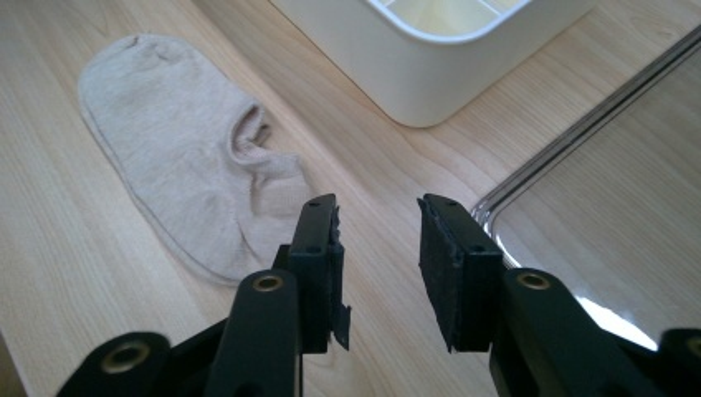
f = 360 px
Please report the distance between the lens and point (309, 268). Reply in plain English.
In camera coordinates, point (309, 268) has a depth of 7.5 cm.

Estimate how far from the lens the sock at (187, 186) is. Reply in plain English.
The sock at (187, 186) has a depth from the camera of 20.4 cm.

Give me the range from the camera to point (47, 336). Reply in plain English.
The depth of point (47, 336) is 17.6 cm.

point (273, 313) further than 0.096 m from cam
no

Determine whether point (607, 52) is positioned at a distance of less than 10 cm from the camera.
no

